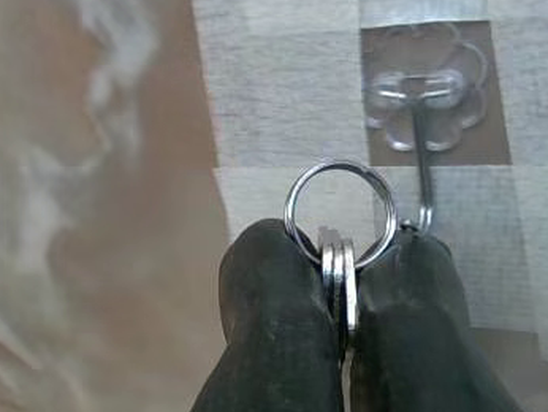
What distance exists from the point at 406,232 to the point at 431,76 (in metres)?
0.03

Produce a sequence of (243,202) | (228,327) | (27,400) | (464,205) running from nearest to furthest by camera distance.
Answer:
1. (228,327)
2. (464,205)
3. (243,202)
4. (27,400)

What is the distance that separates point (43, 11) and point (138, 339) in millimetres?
88

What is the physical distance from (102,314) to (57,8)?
0.08m

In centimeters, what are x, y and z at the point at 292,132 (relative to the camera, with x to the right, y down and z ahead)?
(0.4, -1.5, 13.2)

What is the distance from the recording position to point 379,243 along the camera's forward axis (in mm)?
107

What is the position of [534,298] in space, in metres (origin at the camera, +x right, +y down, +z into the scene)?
(0.051, 0.018, 0.121)

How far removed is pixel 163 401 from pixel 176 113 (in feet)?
0.29

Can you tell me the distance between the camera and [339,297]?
9.6cm

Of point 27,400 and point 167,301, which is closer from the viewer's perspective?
point 167,301

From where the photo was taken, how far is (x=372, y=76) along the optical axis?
0.12m

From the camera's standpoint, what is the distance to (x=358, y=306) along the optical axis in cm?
9.1

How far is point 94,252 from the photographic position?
6.77 inches

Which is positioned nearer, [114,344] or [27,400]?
[114,344]

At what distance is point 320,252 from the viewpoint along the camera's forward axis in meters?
0.10

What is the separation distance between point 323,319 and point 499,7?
2.43 inches

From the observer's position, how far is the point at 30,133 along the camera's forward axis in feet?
0.54

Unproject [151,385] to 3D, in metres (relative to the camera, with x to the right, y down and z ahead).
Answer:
(-0.035, 0.052, 0.183)

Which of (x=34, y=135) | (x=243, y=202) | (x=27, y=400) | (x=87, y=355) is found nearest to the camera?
(x=243, y=202)

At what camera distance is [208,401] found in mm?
68

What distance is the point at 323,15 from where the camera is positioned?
120 millimetres

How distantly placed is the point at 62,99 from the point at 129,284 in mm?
50

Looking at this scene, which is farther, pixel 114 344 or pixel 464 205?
pixel 114 344
